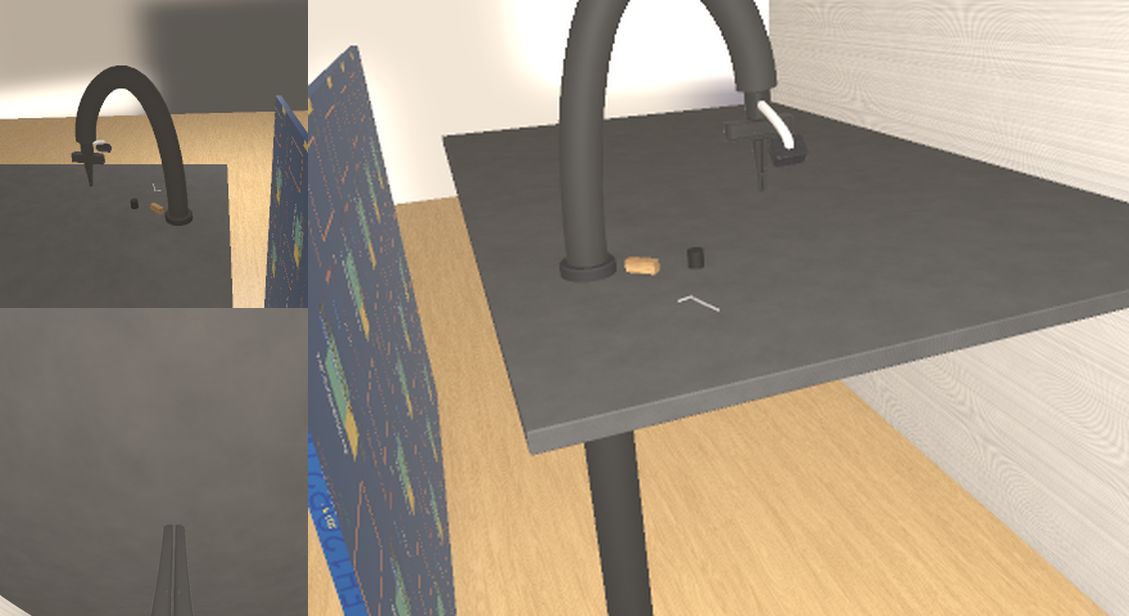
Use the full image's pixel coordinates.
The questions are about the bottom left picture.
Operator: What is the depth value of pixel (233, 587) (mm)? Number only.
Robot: 422
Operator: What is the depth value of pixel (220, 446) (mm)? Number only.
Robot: 219
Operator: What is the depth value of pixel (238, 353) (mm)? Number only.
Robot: 163
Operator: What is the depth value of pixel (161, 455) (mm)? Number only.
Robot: 234
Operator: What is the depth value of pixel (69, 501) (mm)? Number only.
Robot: 297
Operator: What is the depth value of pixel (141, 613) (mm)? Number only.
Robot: 588
